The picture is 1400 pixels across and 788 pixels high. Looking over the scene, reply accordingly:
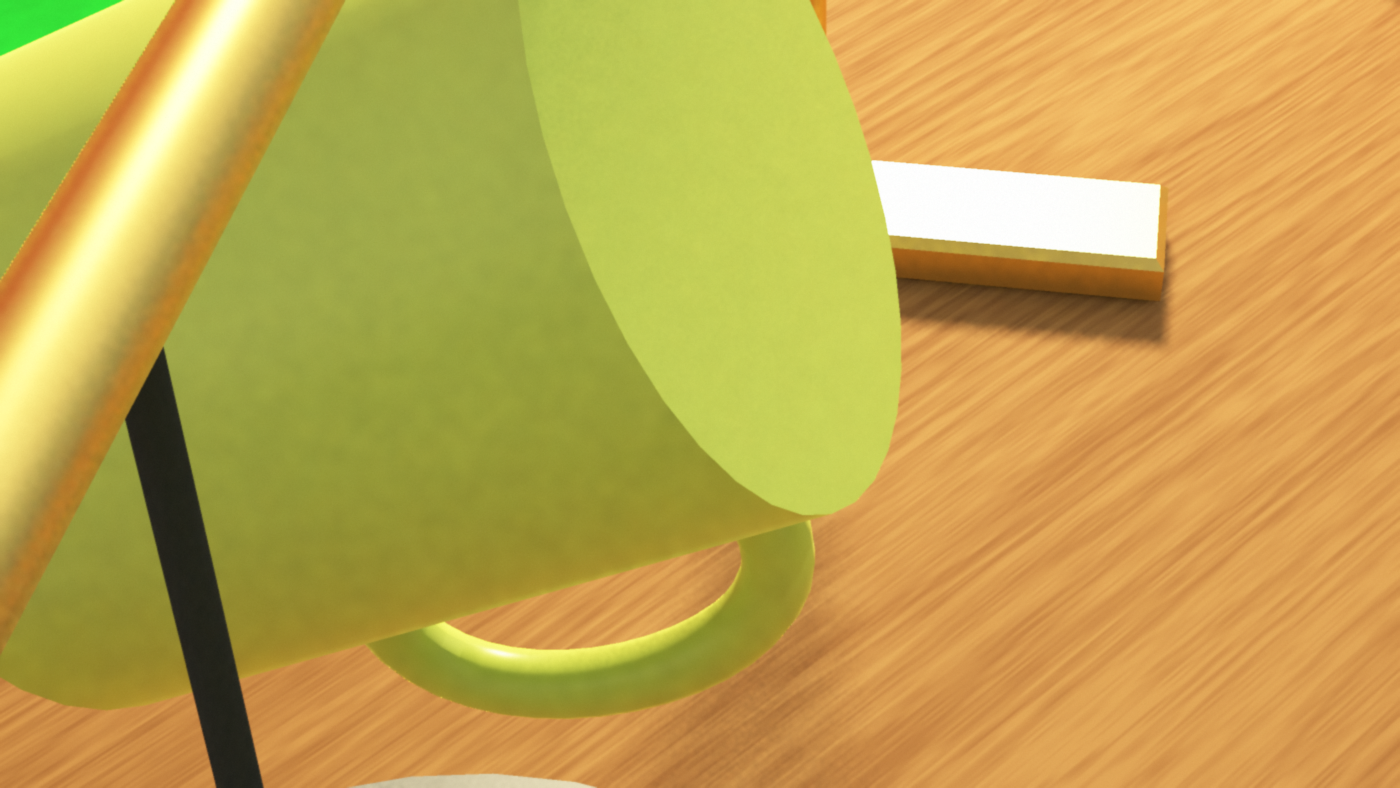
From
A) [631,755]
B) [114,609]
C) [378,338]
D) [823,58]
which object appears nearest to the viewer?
[378,338]

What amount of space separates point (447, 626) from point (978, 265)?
0.674ft

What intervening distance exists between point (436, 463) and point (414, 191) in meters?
0.031

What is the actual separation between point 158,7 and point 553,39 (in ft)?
0.192

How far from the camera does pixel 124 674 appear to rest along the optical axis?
29.7 cm

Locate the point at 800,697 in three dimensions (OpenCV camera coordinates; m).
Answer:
(0.018, 0.055, 0.435)

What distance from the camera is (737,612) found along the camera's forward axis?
0.323m

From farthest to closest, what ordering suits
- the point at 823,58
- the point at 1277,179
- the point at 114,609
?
the point at 1277,179, the point at 823,58, the point at 114,609

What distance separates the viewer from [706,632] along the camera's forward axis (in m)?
0.329

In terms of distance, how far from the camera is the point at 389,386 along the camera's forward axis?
0.253 m

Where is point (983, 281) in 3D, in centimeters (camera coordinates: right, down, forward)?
(6.1, -2.4, 51.8)

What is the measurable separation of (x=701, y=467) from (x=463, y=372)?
0.088 feet

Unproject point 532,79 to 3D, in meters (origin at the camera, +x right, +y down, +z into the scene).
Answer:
(-0.017, -0.031, 0.239)

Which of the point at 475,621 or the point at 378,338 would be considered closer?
the point at 378,338

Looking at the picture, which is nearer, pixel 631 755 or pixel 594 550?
pixel 594 550

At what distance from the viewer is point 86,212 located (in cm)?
14.9

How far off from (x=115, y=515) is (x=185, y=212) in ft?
0.416

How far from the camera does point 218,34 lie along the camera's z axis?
0.164 metres

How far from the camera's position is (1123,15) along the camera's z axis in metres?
0.601

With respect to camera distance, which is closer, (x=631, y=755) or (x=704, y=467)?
(x=704, y=467)

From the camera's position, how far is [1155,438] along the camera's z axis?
48.4 cm

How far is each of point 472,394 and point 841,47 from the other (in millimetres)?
358

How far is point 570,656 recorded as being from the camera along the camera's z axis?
34.2cm
